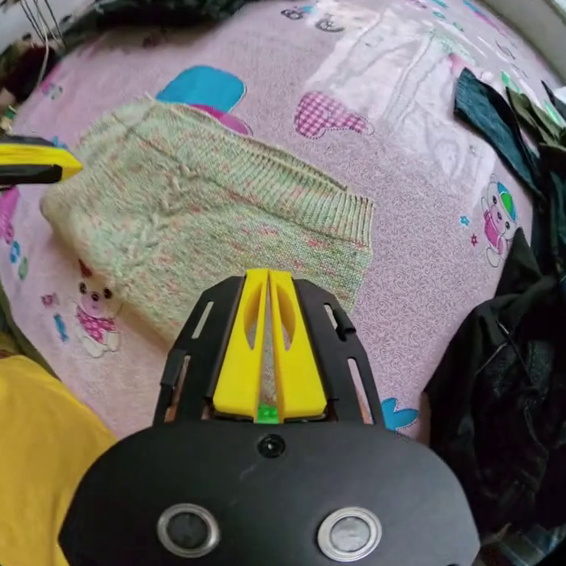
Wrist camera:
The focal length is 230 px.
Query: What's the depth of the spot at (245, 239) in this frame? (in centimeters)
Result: Its depth is about 20.6 cm.
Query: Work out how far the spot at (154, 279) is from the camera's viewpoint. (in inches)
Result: It's about 8.1 in away.
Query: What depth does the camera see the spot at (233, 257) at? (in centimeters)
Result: Close to 20.5 cm.
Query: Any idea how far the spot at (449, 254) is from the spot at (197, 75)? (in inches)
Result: Around 17.7 in, point to point.
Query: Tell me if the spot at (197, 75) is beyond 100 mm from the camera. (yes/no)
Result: Yes.
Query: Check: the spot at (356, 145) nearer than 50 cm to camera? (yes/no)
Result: Yes.
